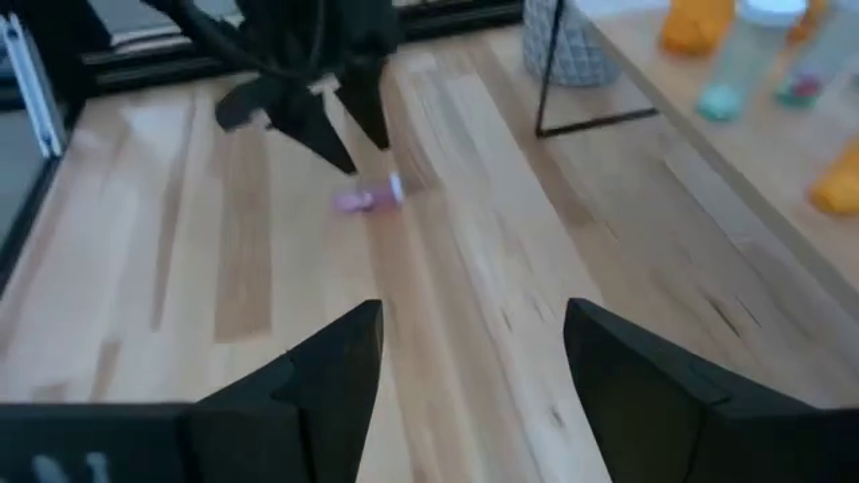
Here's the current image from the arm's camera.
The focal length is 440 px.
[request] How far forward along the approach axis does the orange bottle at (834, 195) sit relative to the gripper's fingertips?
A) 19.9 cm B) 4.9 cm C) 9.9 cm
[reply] C
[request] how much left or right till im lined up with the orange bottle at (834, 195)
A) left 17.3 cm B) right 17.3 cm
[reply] B
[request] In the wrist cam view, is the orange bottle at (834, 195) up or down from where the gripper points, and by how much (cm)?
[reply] up 0.6 cm
